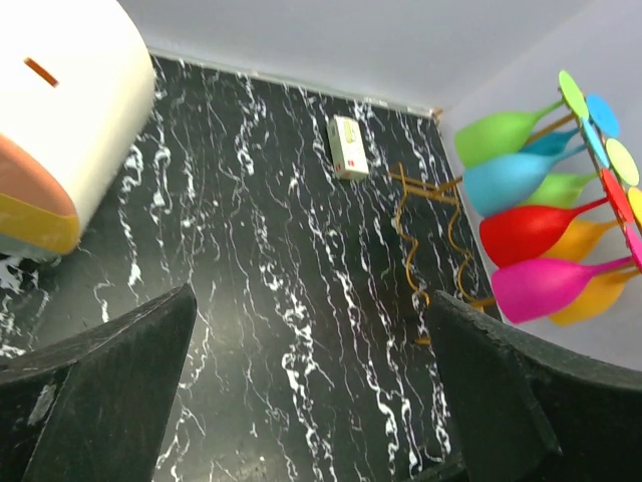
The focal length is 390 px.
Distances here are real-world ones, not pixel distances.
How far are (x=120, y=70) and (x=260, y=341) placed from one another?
35.8 cm

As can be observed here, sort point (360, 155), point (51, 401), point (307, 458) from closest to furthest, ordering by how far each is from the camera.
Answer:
point (51, 401), point (307, 458), point (360, 155)

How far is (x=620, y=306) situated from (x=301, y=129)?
0.655 meters

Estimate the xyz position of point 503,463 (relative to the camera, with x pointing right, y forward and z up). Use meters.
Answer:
(0.043, 0.087, -0.049)

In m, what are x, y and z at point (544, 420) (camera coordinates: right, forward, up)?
(0.042, 0.072, -0.033)

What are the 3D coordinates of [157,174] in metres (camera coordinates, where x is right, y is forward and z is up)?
(-0.215, 0.542, 0.096)

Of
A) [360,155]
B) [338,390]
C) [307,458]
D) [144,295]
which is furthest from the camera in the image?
[360,155]

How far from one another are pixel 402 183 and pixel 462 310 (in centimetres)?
73.5

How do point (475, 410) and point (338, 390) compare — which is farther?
point (338, 390)

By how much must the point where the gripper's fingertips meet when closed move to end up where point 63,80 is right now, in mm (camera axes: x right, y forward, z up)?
(-176, 127, 135)

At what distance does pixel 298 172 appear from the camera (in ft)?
2.232

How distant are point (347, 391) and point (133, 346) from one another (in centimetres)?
52.5

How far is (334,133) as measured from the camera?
0.732 meters

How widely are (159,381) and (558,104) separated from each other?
0.636 m

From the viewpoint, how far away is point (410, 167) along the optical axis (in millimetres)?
855

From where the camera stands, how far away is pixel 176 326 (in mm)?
128

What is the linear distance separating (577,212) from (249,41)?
1.865 feet

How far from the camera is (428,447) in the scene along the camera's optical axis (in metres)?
0.619

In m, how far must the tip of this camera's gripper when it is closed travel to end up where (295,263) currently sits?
0.461

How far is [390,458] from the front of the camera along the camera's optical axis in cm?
57.6

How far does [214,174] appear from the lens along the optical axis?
23.22 inches

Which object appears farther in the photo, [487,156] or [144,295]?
[487,156]

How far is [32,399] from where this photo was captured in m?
0.064

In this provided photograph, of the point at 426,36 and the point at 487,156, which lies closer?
the point at 487,156

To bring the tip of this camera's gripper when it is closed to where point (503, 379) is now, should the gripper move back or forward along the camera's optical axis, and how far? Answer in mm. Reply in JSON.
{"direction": "back", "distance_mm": 62}

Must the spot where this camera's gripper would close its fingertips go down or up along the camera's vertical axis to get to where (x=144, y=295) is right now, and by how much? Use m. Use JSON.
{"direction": "down", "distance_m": 0.044}

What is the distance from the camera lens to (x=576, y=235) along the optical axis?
1.890ft
